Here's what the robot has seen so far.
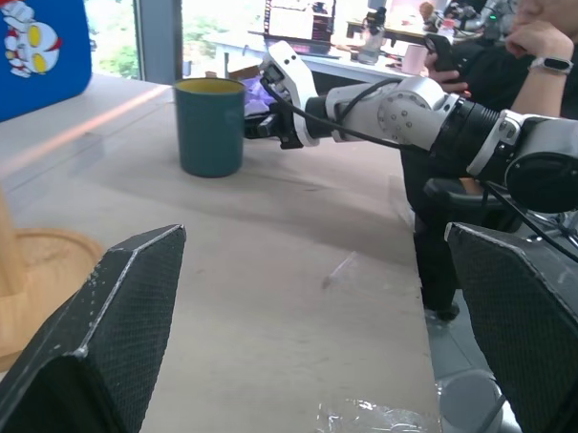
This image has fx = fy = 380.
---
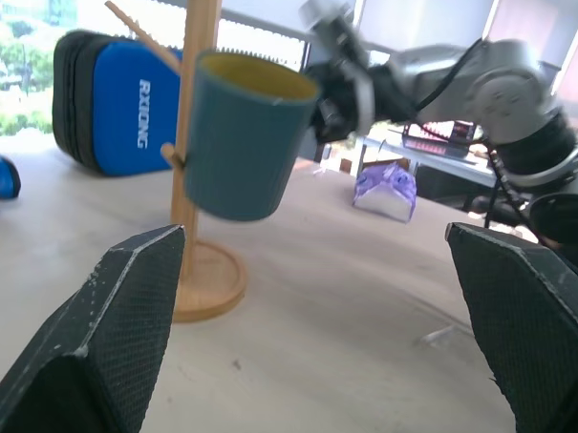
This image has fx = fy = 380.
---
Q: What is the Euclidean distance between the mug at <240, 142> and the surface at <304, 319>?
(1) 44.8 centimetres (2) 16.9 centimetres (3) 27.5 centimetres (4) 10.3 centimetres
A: (2) 16.9 centimetres
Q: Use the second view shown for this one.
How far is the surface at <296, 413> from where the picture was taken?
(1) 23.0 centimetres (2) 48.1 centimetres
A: (1) 23.0 centimetres
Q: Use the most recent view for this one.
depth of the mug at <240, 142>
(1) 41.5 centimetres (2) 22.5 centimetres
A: (2) 22.5 centimetres
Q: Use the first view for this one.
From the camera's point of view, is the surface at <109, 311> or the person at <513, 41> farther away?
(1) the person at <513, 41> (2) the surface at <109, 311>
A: (1) the person at <513, 41>
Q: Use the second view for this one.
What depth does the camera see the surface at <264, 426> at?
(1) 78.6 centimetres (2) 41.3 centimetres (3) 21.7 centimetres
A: (3) 21.7 centimetres
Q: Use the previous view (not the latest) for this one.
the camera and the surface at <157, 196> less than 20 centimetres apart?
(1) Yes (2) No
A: (2) No
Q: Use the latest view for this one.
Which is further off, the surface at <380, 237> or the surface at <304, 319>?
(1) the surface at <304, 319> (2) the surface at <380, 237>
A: (2) the surface at <380, 237>
